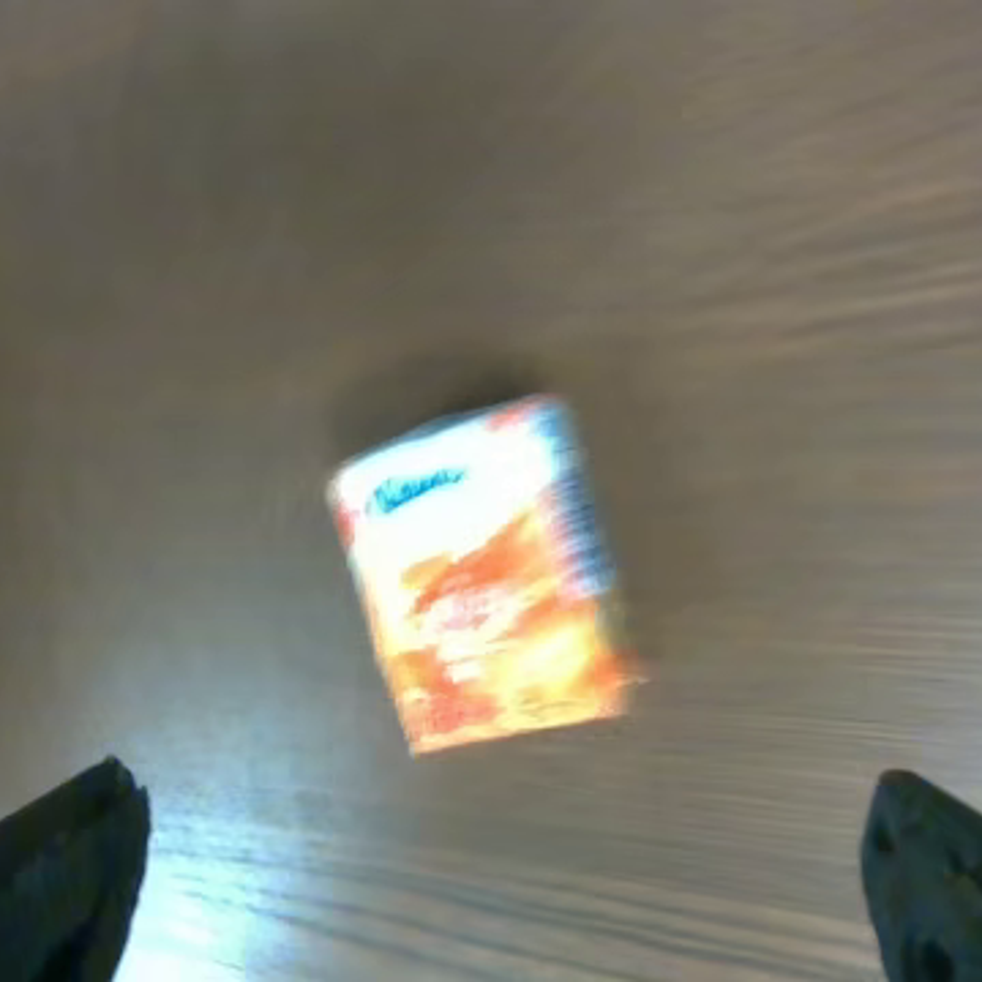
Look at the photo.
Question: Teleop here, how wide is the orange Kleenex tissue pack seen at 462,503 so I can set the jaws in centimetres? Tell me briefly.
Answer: Around 6.4 cm across.

